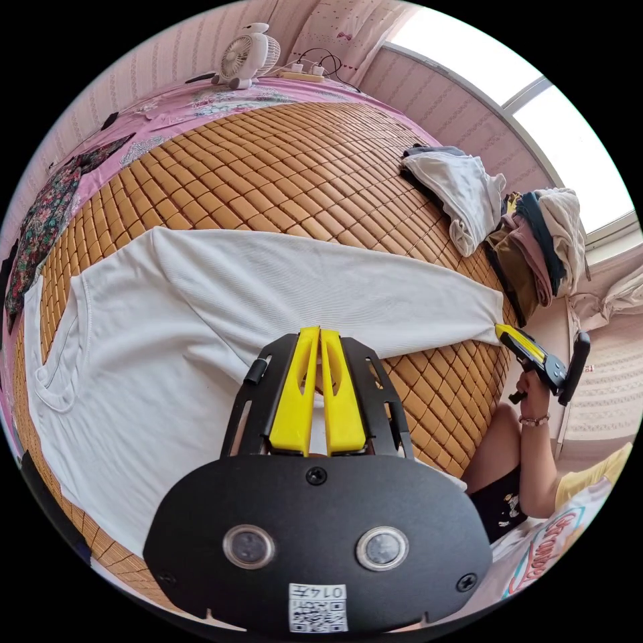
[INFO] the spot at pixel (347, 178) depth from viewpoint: 229 millimeters.
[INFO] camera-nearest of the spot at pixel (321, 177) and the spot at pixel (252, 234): The spot at pixel (252, 234).
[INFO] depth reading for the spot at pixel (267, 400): 73 millimeters.
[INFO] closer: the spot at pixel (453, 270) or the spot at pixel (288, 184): The spot at pixel (288, 184).
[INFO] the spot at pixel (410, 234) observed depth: 239 millimeters.
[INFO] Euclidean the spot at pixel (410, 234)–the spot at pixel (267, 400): 279 millimeters.
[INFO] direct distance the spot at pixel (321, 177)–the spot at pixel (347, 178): 44 millimeters.
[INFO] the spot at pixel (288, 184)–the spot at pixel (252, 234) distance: 97 millimeters.
